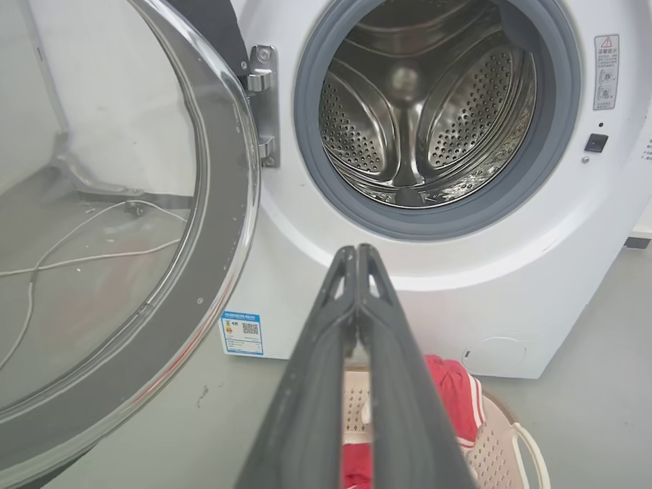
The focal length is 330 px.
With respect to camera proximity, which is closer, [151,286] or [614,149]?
[151,286]

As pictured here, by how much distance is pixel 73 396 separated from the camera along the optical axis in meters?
0.25

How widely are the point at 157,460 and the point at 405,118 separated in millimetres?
802

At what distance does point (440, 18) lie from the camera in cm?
59.7

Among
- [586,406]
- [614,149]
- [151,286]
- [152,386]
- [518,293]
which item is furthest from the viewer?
[586,406]

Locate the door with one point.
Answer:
(88, 223)

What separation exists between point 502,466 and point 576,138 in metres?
0.44

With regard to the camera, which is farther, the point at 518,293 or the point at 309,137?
the point at 518,293

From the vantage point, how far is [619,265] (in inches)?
37.67

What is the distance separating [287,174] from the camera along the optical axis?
455 millimetres

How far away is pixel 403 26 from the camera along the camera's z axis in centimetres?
61.5

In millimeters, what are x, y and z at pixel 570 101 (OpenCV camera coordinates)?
(284, -168, 352)

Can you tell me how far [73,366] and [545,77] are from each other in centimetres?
53.6

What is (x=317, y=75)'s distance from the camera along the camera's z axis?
14.99 inches

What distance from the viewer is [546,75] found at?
354mm

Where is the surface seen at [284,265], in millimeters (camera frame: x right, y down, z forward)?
(-62, 31, 520)

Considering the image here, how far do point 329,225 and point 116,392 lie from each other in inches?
12.20

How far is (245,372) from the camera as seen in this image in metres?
0.68
